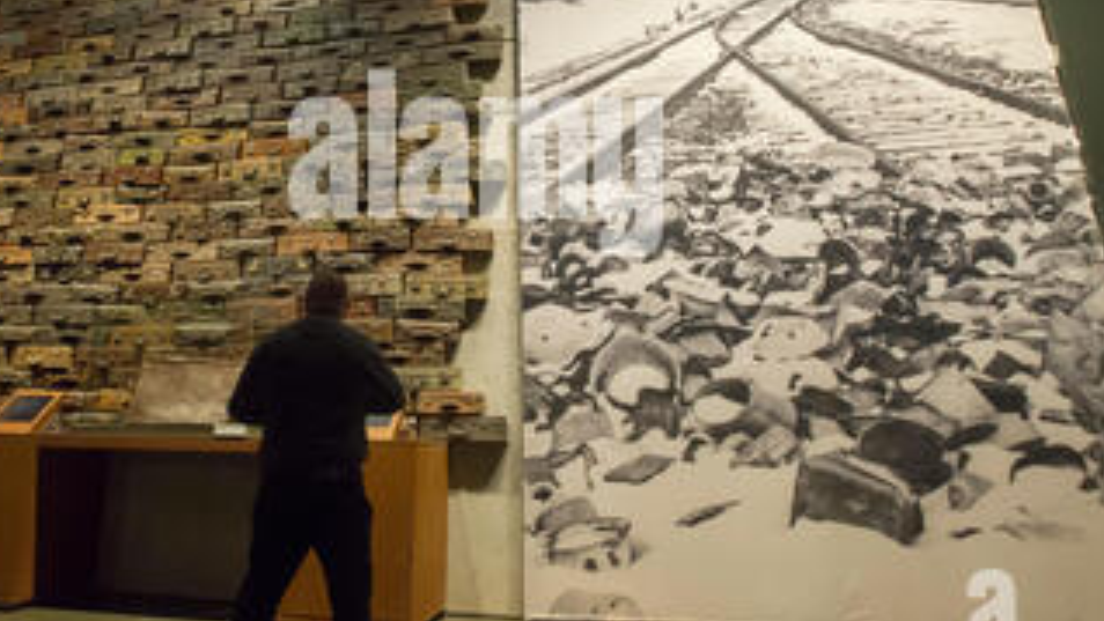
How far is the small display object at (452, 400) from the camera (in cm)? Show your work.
Endpoints: (410, 401), (485, 402)
Physical size ≈ 35.0 cm
Size in pixels = √((485 − 410)² + (402 − 401)²) = 75 px
Focal length ≈ 790 px
Distance from the camera = focal length × physical size ÷ size in pixels = 790 × 35.0 ÷ 75 = 368.7 cm
